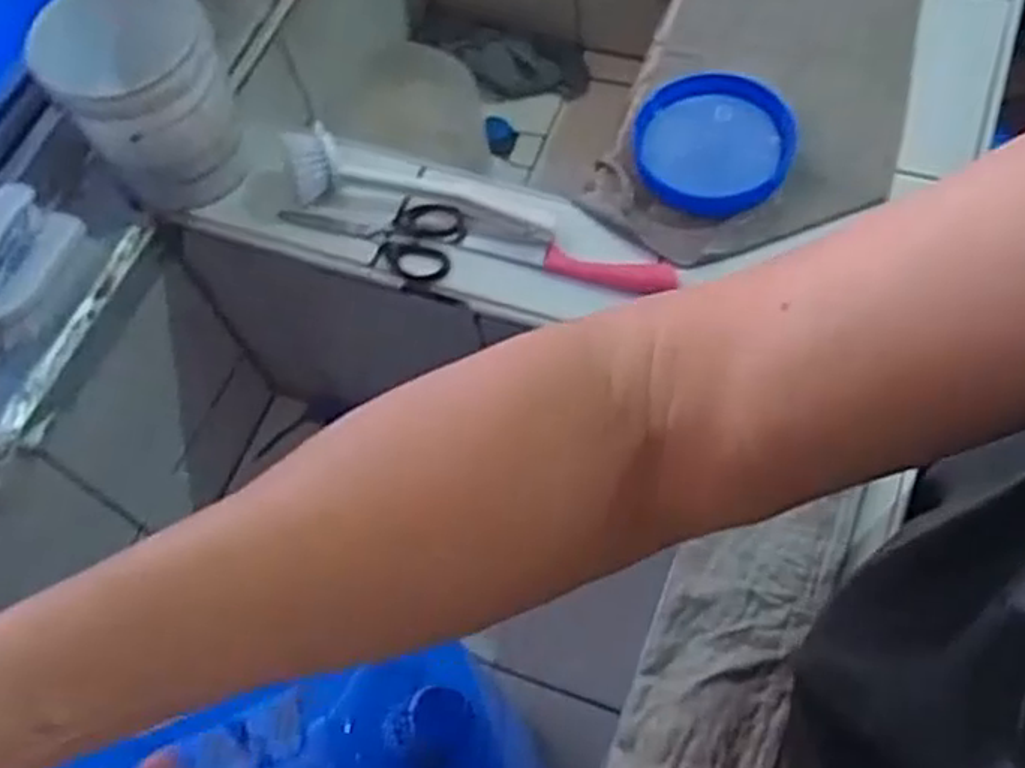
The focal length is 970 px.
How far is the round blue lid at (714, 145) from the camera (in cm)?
75.1
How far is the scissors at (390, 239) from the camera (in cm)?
74.1
